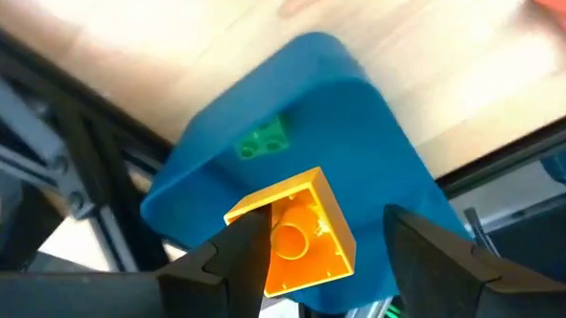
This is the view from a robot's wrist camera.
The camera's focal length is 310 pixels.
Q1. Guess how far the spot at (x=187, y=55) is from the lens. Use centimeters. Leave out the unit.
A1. 16.6

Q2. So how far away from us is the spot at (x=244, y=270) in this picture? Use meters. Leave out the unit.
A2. 0.071

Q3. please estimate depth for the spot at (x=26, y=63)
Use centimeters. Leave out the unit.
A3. 15.4

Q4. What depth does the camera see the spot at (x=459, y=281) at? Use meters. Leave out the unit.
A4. 0.062

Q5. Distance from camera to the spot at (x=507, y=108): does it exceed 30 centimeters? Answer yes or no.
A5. no

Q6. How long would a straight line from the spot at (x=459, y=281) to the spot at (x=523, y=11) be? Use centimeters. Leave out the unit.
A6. 16.3

